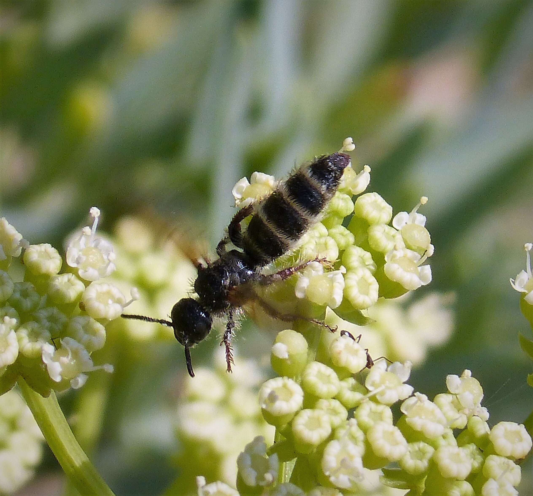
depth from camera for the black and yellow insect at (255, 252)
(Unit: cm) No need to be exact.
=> Looking through the camera, the black and yellow insect at (255, 252) is about 5 cm away.
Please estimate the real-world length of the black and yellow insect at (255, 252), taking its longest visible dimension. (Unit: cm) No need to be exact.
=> End to end, the black and yellow insect at (255, 252) spans about 1 cm.
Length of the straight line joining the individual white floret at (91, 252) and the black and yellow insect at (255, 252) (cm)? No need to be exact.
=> The distance separating the individual white floret at (91, 252) and the black and yellow insect at (255, 252) is roughly 1 cm.
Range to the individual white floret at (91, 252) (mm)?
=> The camera is separated from the individual white floret at (91, 252) by 45 mm.
